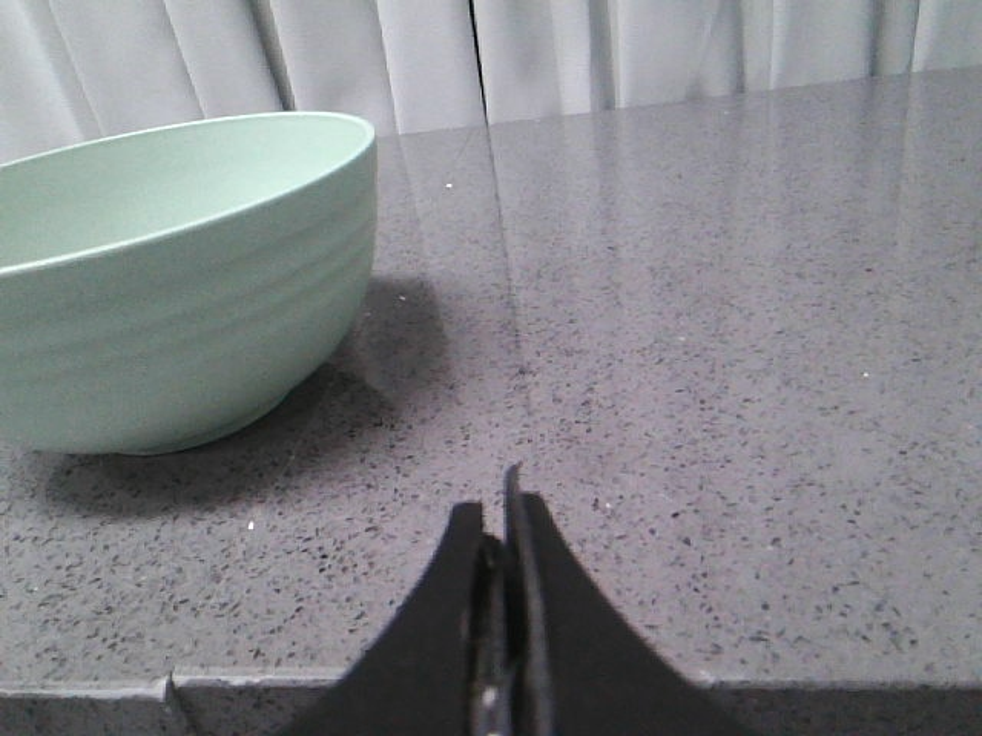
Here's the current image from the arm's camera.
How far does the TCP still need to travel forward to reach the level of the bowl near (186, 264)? 10.8 cm
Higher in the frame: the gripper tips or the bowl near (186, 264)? the bowl near (186, 264)
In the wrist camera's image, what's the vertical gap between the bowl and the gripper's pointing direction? up by 1.9 cm
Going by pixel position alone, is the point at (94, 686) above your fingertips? no
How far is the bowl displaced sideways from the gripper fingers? left by 8.7 cm
